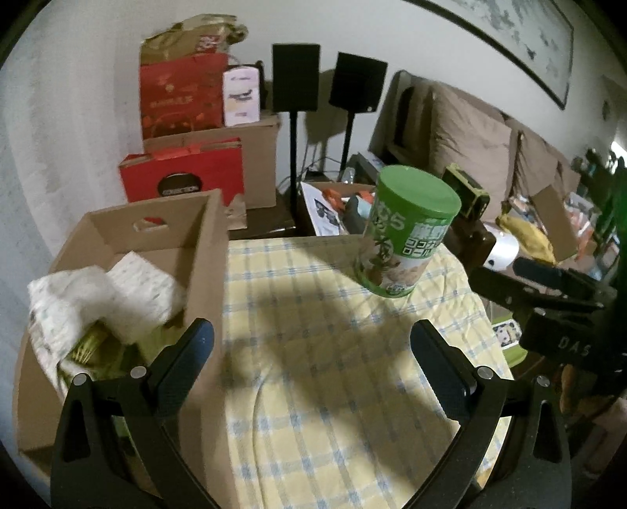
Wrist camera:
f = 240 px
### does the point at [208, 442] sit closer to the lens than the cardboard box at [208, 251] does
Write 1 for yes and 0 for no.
1

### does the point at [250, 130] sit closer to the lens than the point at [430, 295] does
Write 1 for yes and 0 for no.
0

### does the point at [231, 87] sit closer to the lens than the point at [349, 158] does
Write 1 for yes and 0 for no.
1

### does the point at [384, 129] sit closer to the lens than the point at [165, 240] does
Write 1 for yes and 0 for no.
0

